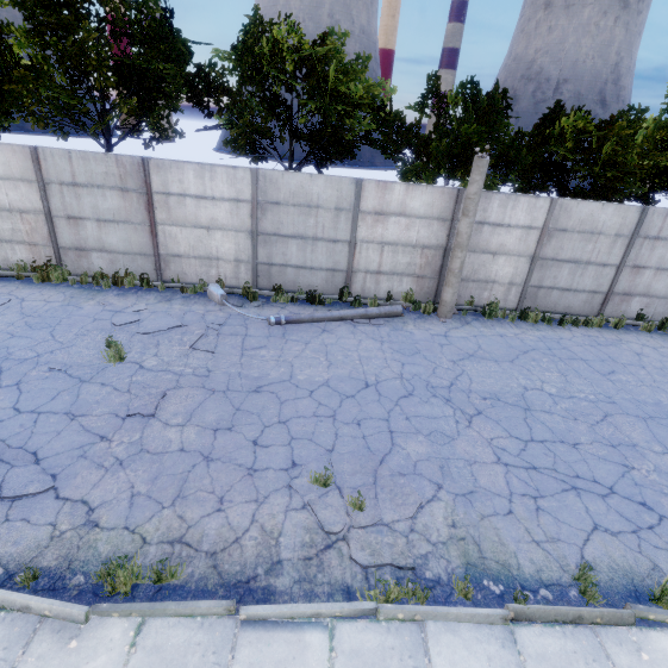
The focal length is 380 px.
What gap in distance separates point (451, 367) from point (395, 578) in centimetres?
546

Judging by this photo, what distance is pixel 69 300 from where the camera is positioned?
10.6 meters

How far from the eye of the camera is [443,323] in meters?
11.5

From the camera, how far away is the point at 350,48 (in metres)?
63.1

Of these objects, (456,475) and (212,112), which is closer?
(456,475)

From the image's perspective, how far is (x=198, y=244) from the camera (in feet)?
38.5

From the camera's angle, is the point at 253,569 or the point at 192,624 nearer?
the point at 192,624

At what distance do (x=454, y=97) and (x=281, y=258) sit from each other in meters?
8.80

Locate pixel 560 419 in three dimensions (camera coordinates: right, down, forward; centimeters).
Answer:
(464, 175, 783)

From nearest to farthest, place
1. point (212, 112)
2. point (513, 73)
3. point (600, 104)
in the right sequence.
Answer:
point (212, 112) < point (600, 104) < point (513, 73)

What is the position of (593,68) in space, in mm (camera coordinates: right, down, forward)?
(45255, -46317, 64587)

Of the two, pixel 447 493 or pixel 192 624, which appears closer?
pixel 192 624

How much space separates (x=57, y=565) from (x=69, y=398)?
3374 millimetres

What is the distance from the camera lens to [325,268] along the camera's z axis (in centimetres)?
1218

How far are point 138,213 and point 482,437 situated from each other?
1103cm

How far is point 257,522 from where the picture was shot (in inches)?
206

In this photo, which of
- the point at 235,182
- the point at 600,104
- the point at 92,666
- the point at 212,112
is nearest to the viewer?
the point at 92,666

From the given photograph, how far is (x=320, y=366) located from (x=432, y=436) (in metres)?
2.98

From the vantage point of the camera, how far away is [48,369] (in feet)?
25.5

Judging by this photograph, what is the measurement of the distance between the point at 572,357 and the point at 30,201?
15991 mm

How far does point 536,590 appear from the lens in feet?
15.6

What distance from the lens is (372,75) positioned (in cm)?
6740

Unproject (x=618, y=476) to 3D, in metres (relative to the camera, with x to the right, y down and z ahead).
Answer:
(4.88, 2.44, 6.56)
